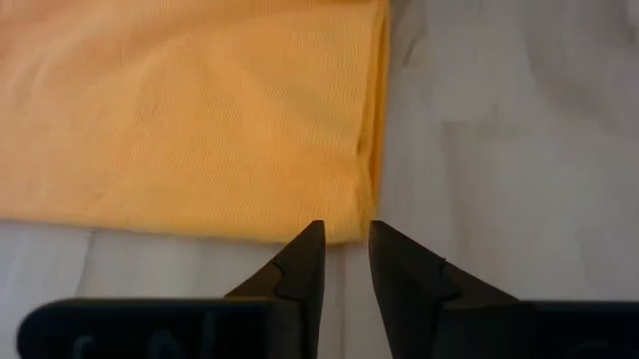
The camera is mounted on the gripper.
Q: Quick one: how much further out is the spot at pixel [135, 50] than the spot at pixel [305, 259]?
A: about 0.131 m
Q: Estimate how far the spot at pixel [305, 259] lies from the spot at pixel [621, 283] in the physical scene.
A: about 0.128 m
Q: I want the one farther from the camera, the spot at pixel [200, 160] or the spot at pixel [530, 188].
A: the spot at pixel [200, 160]
Q: Please determine how far apart the spot at pixel [450, 276] and the spot at pixel [326, 130] are.
A: about 0.108 m
Q: How far is the spot at pixel [200, 160] to the spot at pixel [135, 50]?
A: about 0.097 m
Q: The spot at pixel [450, 276] is how far from the camera?
A: about 0.067 m
Q: Guess how far the spot at pixel [621, 283] is from the lens.
A: about 0.121 m
Q: Checking: how far is the spot at pixel [326, 130] from my camera right now?
A: about 0.162 m
